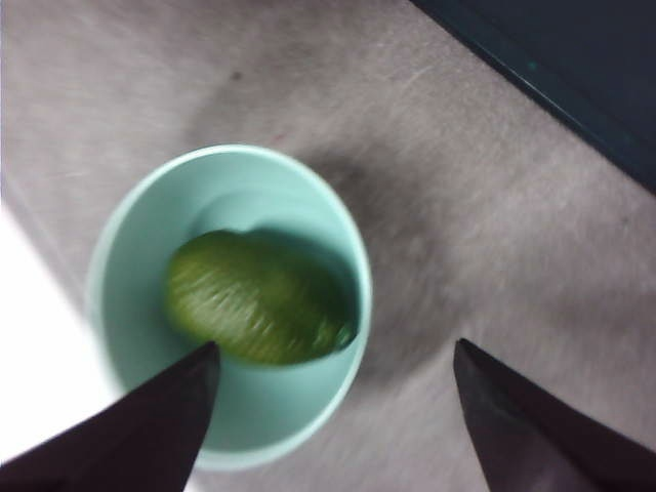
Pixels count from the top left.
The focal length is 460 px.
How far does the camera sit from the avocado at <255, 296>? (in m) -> 0.185 meters
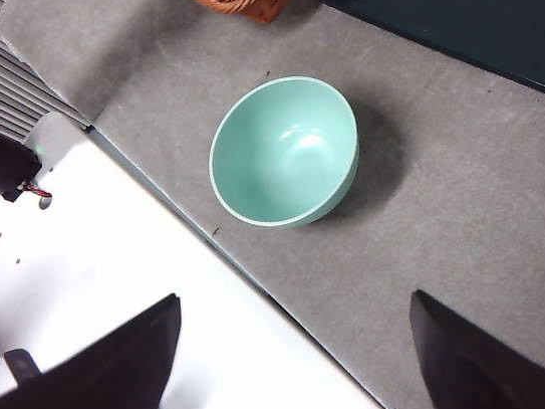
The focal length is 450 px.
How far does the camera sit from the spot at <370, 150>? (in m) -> 0.364 meters
